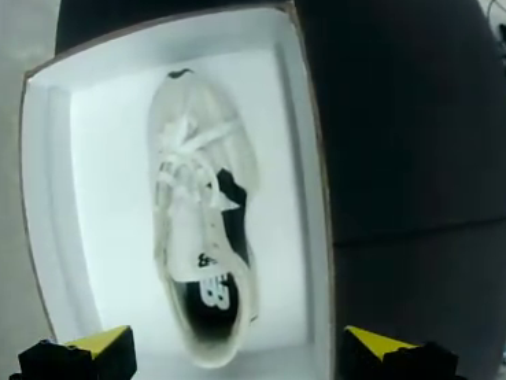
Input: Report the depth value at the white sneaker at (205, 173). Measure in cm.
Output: Approximately 24.2 cm.
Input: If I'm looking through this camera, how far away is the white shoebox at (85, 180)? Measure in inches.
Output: 13.0 in.
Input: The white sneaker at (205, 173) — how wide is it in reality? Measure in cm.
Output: I'd put it at 8.4 cm.
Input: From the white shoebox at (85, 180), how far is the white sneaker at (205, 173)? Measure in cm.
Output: Approximately 19.1 cm.
